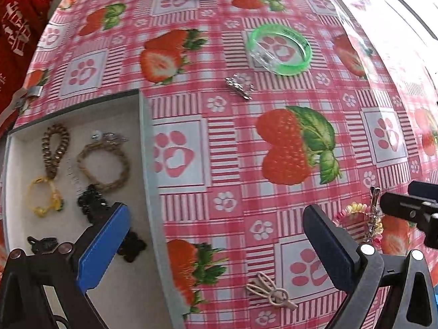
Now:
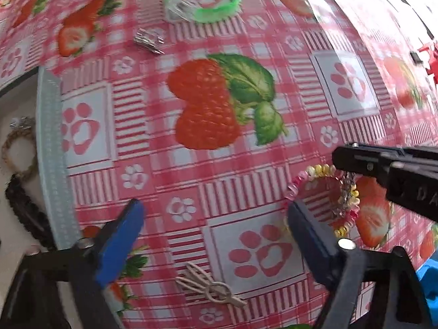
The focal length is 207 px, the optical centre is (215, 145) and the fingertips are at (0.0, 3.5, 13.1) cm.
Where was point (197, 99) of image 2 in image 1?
[280, 143]
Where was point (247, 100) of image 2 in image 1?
[315, 148]
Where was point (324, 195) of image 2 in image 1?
[361, 225]
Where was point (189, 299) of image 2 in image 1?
[252, 303]
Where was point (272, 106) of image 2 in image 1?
[332, 154]
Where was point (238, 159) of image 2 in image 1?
[307, 193]
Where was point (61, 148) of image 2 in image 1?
[154, 169]
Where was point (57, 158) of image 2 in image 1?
[152, 179]
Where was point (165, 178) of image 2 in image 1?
[252, 204]
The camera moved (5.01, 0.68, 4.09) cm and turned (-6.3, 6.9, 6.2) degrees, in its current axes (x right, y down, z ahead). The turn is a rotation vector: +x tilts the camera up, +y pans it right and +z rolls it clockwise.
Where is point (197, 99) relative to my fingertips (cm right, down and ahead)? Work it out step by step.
In image 1: (280, 143)
Lens distortion: small
Without the rotation = (280, 143) rotated by (6.3, -6.9, -6.2) degrees = (252, 115)
Disparity in x = 252 - 197 = 55 px
Pixels from centre = 252 - 215 = 37 px
Depth = (focal length * move right - pixels from centre * move ahead) / disparity = (207 * 5.01 - 37 * 4.09) / 55 = (1037.07 - 151.33) / 55 = 885.74 / 55 = 16.1 cm
Right of the camera = (x - centre x) * depth / focal length = (197 - 215) * 16.1 / 207 = -1.4 cm
Down from the camera = (y - centre y) * depth / focal length = (99 - 145) * 16.1 / 207 = -3.6 cm
Offset = (right, down, depth) - fingertips = (-1.4, -3.6, 16.1) - (0.0, 3.5, 13.1) = (-1.4, -7.1, 3.0) cm
Between the fingers? no
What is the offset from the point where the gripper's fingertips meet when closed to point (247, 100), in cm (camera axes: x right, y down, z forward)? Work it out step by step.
In image 1: (315, 148)
Lens distortion: too large to triangulate
Estimated depth ~ 15.5 cm
Right of the camera = (x - centre x) * depth / focal length = (247 - 215) * 15.5 / 207 = 2.4 cm
Down from the camera = (y - centre y) * depth / focal length = (100 - 145) * 15.5 / 207 = -3.4 cm
Offset = (right, down, depth) - fingertips = (2.4, -3.4, 15.5) - (0.0, 3.5, 13.1) = (2.4, -6.9, 2.4) cm
Between the fingers? no
